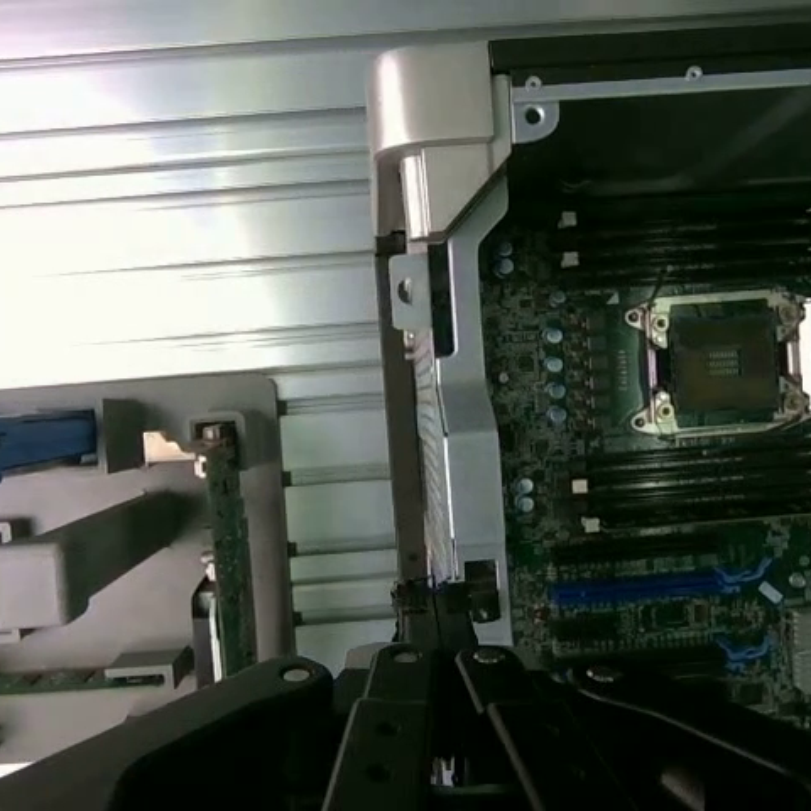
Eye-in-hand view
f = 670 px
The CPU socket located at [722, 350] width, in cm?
Approximately 8 cm.

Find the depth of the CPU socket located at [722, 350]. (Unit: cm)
Approximately 35 cm.

